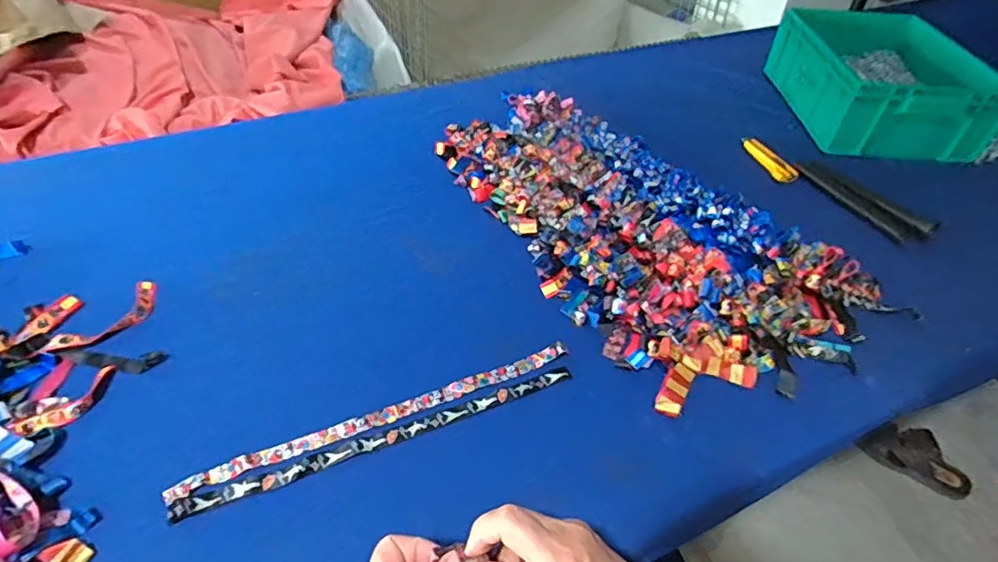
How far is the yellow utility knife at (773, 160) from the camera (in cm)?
103.9
